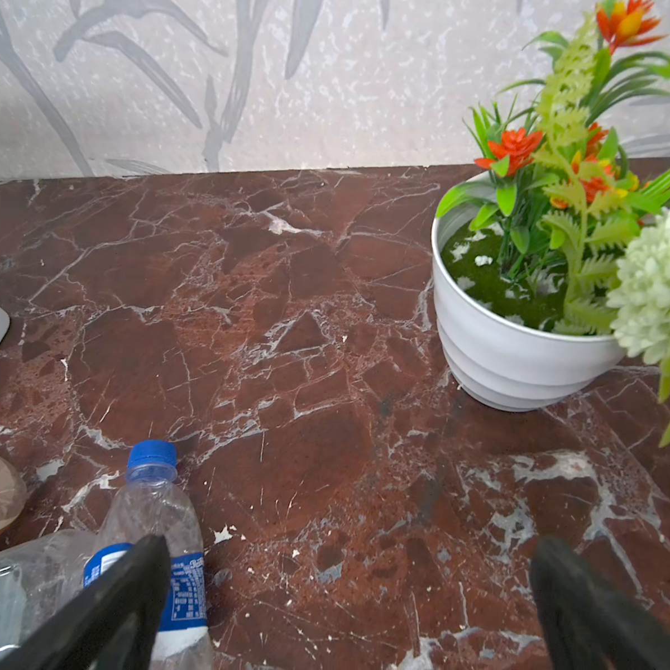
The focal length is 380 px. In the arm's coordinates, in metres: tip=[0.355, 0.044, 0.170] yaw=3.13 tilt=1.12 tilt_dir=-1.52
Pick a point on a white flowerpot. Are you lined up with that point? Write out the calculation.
White flowerpot: pixel (516, 366)
Where the gripper would land if lowered vertically: (375, 604)
Offset right in the picture ≈ 0.085 m
Offset up in the picture ≈ 0.092 m
Picture right, in the arm's axes = (cos(yaw), sin(yaw)) = (cos(3.13), sin(3.13)) = (-1.000, 0.012)
Picture up, in the arm's axes = (-sin(yaw), cos(yaw)) = (-0.012, -1.000)
Move = offset right * picture right + offset up * picture up = 0.085 * (-1.000, 0.012) + 0.092 * (-0.012, -1.000) = (-0.086, -0.091) m
New position = tip + move = (0.355, 0.044) + (-0.086, -0.091) = (0.269, -0.047) m
Length of the move = sqrt((-0.086)^2 + (-0.091)^2) = 0.125 m
Lined up (within 0.02 m)? 0.125 >= 0.02, so no
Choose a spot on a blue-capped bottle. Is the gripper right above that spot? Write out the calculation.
Blue-capped bottle: pixel (152, 508)
Where the gripper would land if lowered vertically: (375, 604)
Offset right in the picture ≈ -0.133 m
Offset up in the picture ≈ 0.045 m
Picture right, in the arm's axes = (cos(yaw), sin(yaw)) = (cos(3.13), sin(3.13)) = (-1.000, 0.012)
Picture up, in the arm's axes = (-sin(yaw), cos(yaw)) = (-0.012, -1.000)
Move = offset right * picture right + offset up * picture up = -0.133 * (-1.000, 0.012) + 0.045 * (-0.012, -1.000) = (0.132, -0.047) m
New position = tip + move = (0.355, 0.044) + (0.132, -0.047) = (0.487, -0.003) m
Length of the move = sqrt(0.132^2 + (-0.047)^2) = 0.140 m
Lined up (within 0.02 m)? 0.140 >= 0.02, so no
